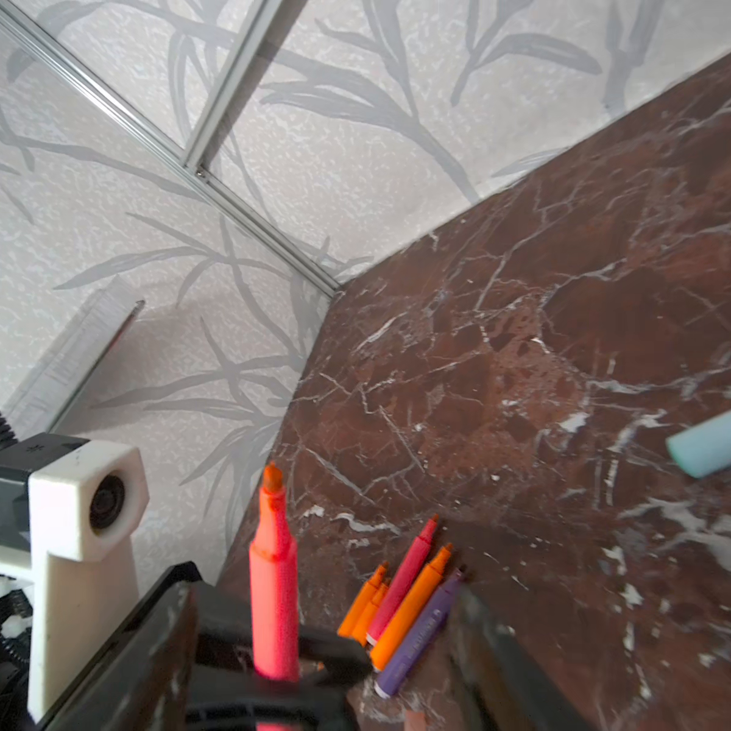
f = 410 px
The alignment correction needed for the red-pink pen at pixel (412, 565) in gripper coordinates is 9 cm right and 23 cm down.
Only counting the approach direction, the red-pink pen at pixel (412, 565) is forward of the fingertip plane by 20 cm.
